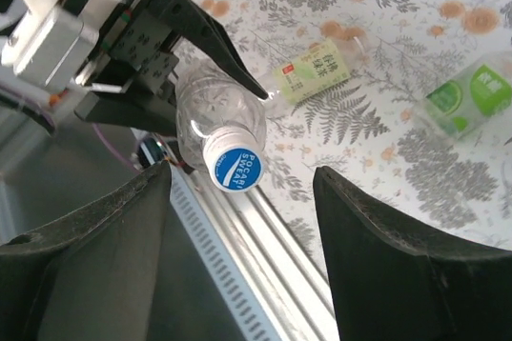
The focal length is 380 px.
Q: The gripper needs to line up with the yellow-green labelled bottle at column 311, row 71; what side-to-side move does that take?
1: left by 92 mm
2: right by 92 mm
A: 2
Q: For the fingertips, which is closer: the bright green labelled bottle at column 468, row 96 or the blue-and-white cap?
1: the blue-and-white cap
2: the bright green labelled bottle
A: 1
Q: Forward distance along the gripper's pointing direction, fingertips to the yellow-green labelled bottle at column 311, row 71?
1: 175 mm
2: 574 mm
3: 317 mm
A: 3
